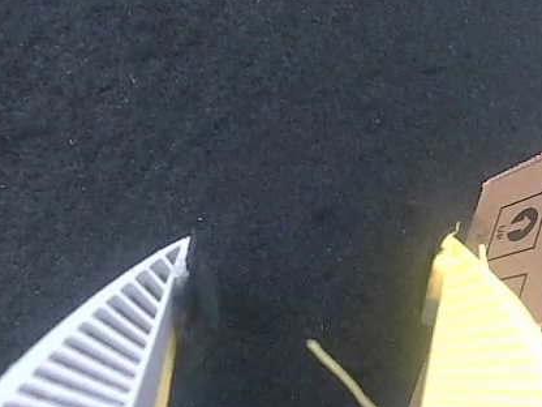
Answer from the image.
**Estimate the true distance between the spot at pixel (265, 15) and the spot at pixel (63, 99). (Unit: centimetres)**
8.1 centimetres.

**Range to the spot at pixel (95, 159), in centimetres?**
17.7 centimetres.

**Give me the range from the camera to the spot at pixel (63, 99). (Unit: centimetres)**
17.9 centimetres.

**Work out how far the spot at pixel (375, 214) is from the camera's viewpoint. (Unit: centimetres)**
20.7 centimetres.

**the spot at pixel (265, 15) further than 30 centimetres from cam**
Nope.

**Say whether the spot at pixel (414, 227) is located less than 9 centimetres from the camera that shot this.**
Nope.

